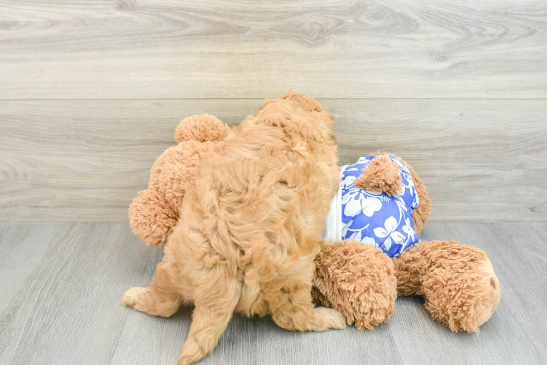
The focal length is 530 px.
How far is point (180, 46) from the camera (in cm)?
67.1
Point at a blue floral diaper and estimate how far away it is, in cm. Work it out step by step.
Pixel: (375, 212)
Opposite edges: (340, 187), (417, 241)
Apparent size = √((417 − 340)² + (241 − 187)²) = 94 px
Real size ≈ 10.7 cm
Depth = focal length × real size ÷ apparent size = 530 × 10.7 ÷ 94 = 60.3 cm
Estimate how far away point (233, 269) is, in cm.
49.1
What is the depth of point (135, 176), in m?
0.742
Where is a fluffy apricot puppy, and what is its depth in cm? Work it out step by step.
Pixel: (251, 227)
Opposite edges: (184, 363), (313, 102)
Apparent size = √((313 − 184)² + (363 − 102)²) = 291 px
Real size ≈ 28.1 cm
Depth = focal length × real size ÷ apparent size = 530 × 28.1 ÷ 291 = 51.2 cm
